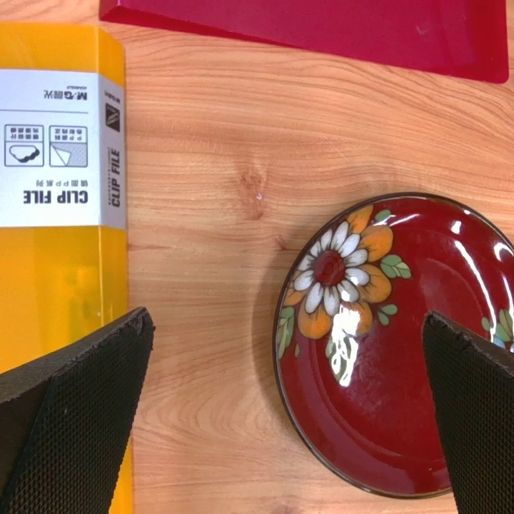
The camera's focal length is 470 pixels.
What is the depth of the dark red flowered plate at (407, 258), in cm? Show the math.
Physical span: about 15.6 cm
Edges: (313, 453), (486, 220)
Span in pixels = sqrt((486 - 313)^2 + (453 - 220)^2) = 290 px
Depth = focal length * physical span / span in pixels = 470 * 15.6 / 290 = 25.3 cm
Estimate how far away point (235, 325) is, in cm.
23.9
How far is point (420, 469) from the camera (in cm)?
24.6
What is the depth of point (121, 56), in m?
0.228
